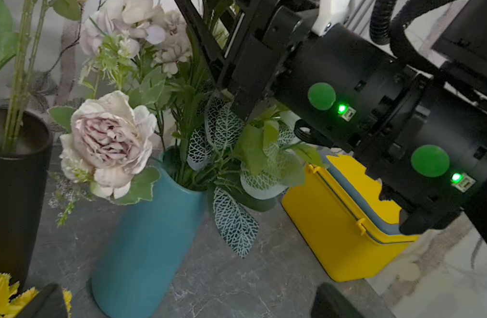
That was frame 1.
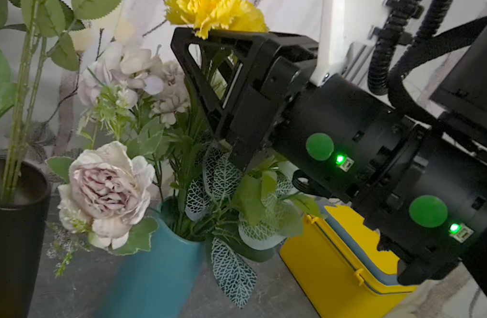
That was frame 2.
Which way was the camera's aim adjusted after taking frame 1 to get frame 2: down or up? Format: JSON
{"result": "up"}

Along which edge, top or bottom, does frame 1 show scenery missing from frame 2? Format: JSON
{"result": "bottom"}

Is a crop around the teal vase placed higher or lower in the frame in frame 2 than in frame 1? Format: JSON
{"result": "lower"}

